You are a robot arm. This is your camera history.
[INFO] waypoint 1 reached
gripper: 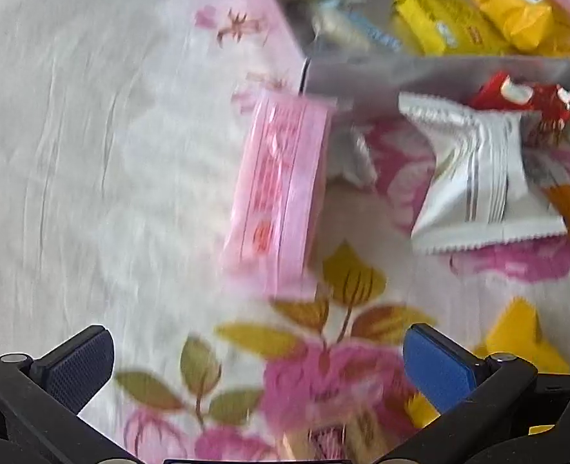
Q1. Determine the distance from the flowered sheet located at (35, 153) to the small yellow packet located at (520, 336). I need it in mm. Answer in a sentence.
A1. Going straight from the flowered sheet located at (35, 153) to the small yellow packet located at (520, 336) covers 250 millimetres.

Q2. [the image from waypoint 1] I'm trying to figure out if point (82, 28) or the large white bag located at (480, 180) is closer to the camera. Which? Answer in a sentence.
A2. Of point (82, 28) and the large white bag located at (480, 180), the camera is closer to the large white bag located at (480, 180).

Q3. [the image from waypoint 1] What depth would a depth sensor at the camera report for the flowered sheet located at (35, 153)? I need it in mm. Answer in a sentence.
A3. From where the picture was taken, the flowered sheet located at (35, 153) is about 230 millimetres away.

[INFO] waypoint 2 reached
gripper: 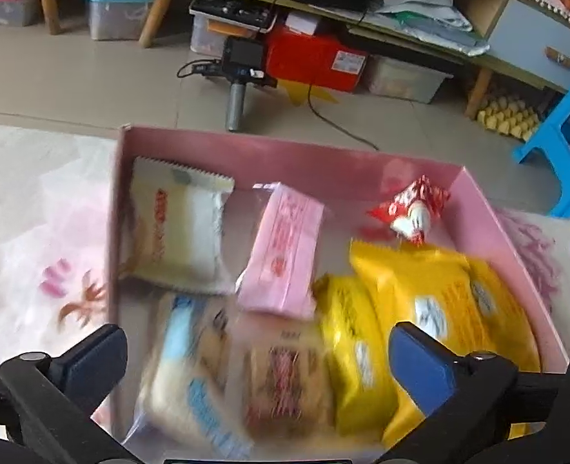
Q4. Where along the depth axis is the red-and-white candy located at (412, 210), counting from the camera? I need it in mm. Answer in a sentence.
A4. The camera is separated from the red-and-white candy located at (412, 210) by 305 millimetres.

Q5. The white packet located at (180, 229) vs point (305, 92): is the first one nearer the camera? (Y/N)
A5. Y.

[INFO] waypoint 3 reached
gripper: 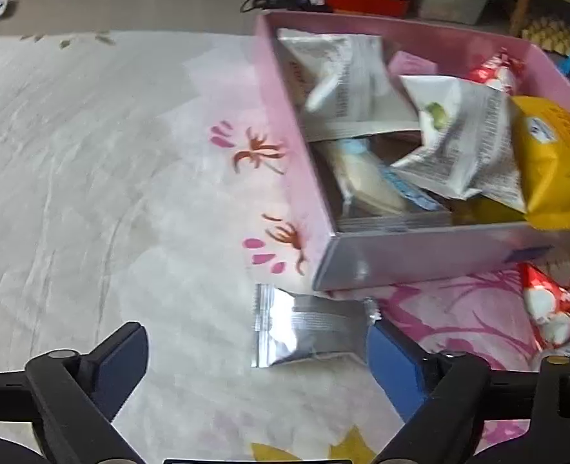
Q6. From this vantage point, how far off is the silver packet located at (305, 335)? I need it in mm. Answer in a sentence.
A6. The depth at the silver packet located at (305, 335) is 204 millimetres.

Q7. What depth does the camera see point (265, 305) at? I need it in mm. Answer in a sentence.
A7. By my estimate, point (265, 305) is 216 millimetres from the camera.

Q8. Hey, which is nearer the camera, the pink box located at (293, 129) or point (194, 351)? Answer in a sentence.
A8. Of the two, the pink box located at (293, 129) and point (194, 351), the one nearest the camera is point (194, 351).

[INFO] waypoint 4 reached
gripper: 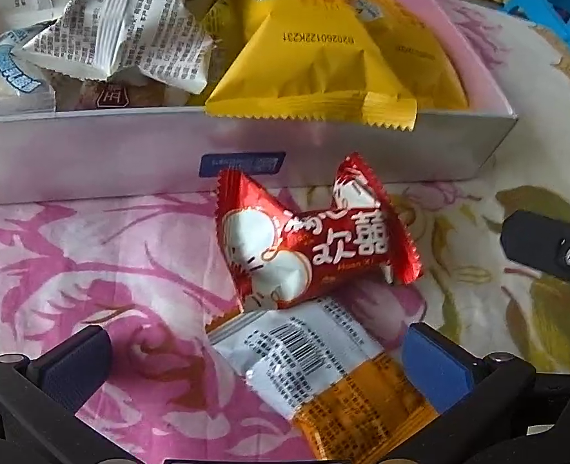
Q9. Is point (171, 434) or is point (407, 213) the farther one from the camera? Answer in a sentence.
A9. Between point (171, 434) and point (407, 213), the one lying at greater depth is point (407, 213).

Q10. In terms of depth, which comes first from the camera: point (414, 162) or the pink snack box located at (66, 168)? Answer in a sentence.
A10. Of point (414, 162) and the pink snack box located at (66, 168), the one in front from the camera's view is the pink snack box located at (66, 168).

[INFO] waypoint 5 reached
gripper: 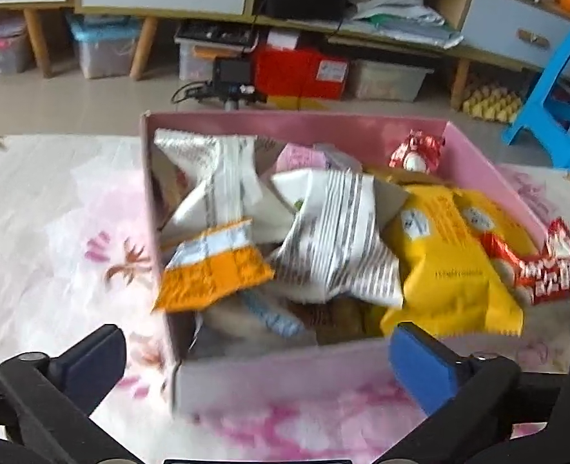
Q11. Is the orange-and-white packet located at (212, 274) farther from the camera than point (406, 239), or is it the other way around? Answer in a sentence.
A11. Of the orange-and-white packet located at (212, 274) and point (406, 239), the one farther from the camera is point (406, 239).

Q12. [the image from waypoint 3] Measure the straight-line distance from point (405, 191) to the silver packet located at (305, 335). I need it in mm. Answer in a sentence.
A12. Between point (405, 191) and the silver packet located at (305, 335), the distance is 78 millimetres.

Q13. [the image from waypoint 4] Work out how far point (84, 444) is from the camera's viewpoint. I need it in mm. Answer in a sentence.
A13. Measured from the camera, point (84, 444) is 65 millimetres away.

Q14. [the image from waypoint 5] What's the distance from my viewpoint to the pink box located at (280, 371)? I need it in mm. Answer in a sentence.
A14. Looking through the camera, the pink box located at (280, 371) is about 191 millimetres away.

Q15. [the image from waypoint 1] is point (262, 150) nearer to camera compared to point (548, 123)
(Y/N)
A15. Y.

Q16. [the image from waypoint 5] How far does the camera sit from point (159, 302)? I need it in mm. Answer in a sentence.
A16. The depth at point (159, 302) is 187 millimetres.

